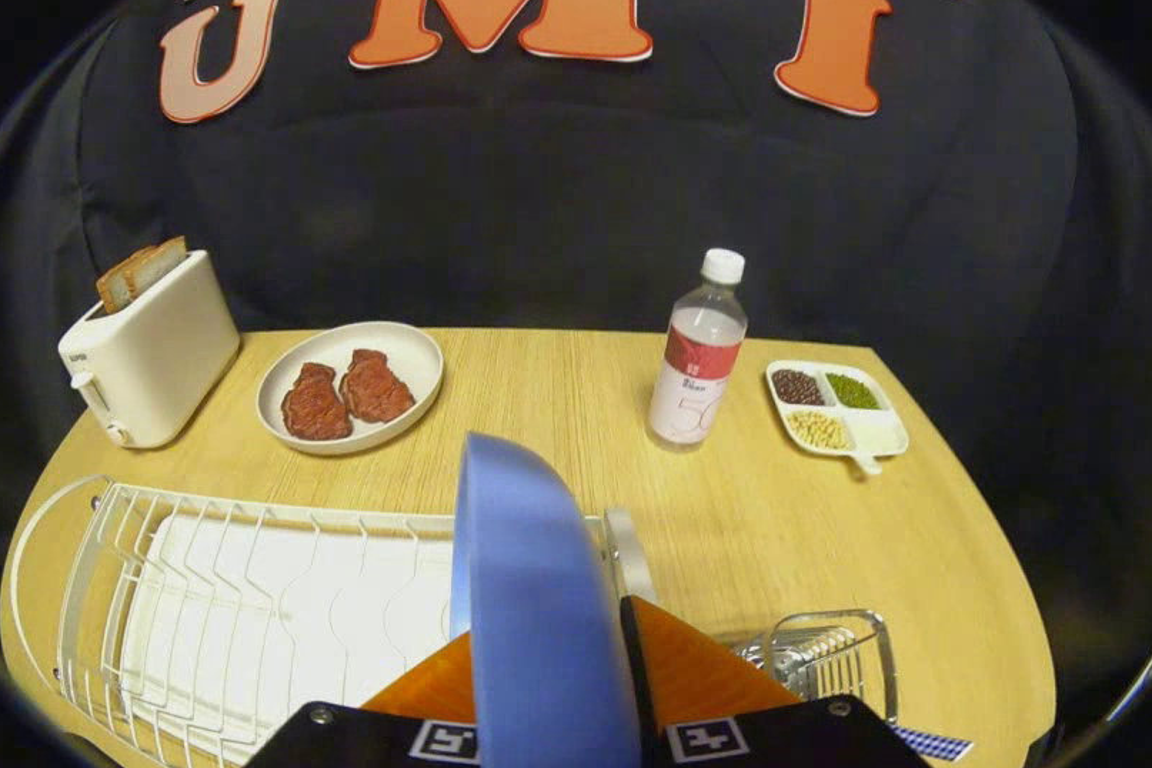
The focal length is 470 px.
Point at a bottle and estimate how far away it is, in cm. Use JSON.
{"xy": [705, 334], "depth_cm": 31.1}
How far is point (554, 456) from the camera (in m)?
0.383
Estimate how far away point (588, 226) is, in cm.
50.2
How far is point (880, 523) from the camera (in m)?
0.334
